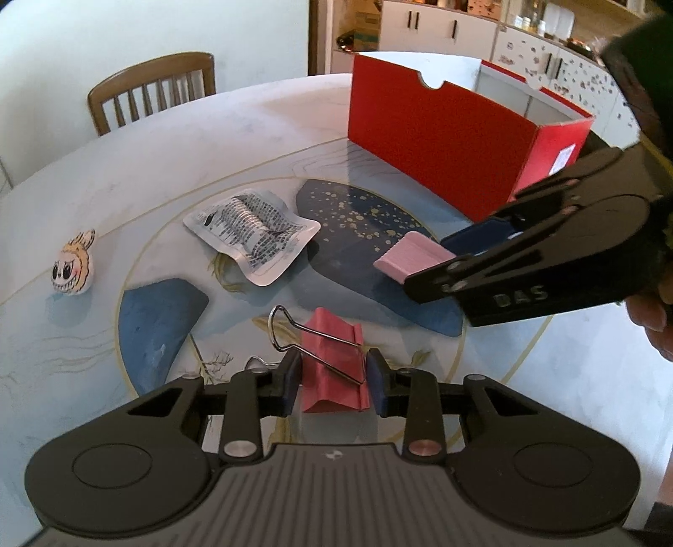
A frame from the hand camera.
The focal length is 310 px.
I'd like to know which is nearer the camera: the spot at pixel column 499, row 361 or the spot at pixel column 470, row 198.
A. the spot at pixel column 470, row 198
B. the spot at pixel column 499, row 361
B.
I'd like to know which is nearer the camera: the spot at pixel column 120, row 343 or the spot at pixel column 96, row 168.
A. the spot at pixel column 96, row 168
B. the spot at pixel column 120, row 343
B.
I'd like to know which is nearer the camera: the spot at pixel column 514, row 128 or the spot at pixel column 218, row 113.
A. the spot at pixel column 218, row 113
B. the spot at pixel column 514, row 128
B.
Could you tell me how far apart the spot at pixel column 96, row 168 and the spot at pixel column 514, row 128 really are?
A. 98.1cm
B. 47.1cm
B.
Depth to the spot at pixel column 584, row 396, please.
A. 4.1cm
B. 10.0cm
C. 15.6cm
D. 6.4cm
C.
